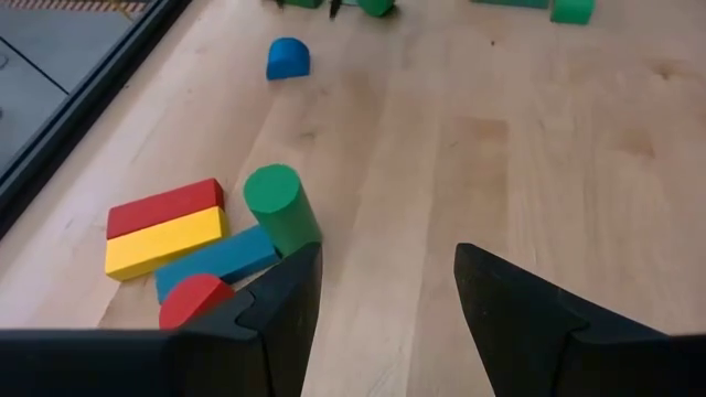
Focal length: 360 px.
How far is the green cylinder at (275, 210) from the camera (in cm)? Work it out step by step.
Physical span ≈ 2.7 cm
Edges: (256, 218), (307, 198)
Span in pixels = √((307 - 256)² + (218 - 198)²) = 55 px
Depth = focal length × physical span / span in pixels = 360 × 2.7 / 55 = 17.7 cm
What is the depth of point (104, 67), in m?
0.33
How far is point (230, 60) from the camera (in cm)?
34.2
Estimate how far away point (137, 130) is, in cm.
30.4
